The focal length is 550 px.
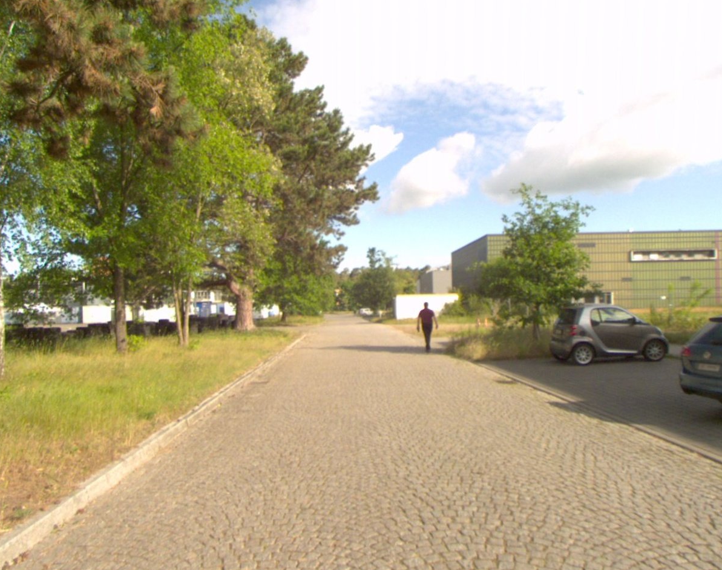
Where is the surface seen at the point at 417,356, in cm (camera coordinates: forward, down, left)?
(1836, 242, -186)

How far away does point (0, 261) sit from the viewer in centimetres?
1048

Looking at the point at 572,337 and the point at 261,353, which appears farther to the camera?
the point at 261,353

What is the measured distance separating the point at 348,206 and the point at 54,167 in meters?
24.3

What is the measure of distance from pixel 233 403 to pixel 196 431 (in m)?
2.32

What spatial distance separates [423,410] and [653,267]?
235 feet

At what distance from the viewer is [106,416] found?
7.21 m

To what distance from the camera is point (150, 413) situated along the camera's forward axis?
7.71 m

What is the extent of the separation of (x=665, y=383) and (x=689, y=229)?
69.9 metres

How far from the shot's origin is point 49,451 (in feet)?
17.8

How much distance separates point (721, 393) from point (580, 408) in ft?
7.96

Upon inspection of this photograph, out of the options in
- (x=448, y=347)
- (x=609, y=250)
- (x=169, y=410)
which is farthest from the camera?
(x=609, y=250)

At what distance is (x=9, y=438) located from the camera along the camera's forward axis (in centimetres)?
497

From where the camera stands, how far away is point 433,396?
33.4 ft

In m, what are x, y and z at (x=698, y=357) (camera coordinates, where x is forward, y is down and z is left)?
(7.66, 1.00, -4.61)

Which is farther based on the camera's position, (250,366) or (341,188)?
(341,188)

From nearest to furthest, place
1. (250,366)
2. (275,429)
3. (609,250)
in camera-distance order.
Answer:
(275,429), (250,366), (609,250)

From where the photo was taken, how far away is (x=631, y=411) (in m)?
8.86

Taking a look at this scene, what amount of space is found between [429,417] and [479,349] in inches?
366

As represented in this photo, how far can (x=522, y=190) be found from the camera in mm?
18748

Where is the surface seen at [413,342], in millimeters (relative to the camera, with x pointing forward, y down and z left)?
(25164, 2662, -2329)

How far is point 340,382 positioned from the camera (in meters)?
12.3

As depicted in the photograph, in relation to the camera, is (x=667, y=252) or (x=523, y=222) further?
(x=667, y=252)
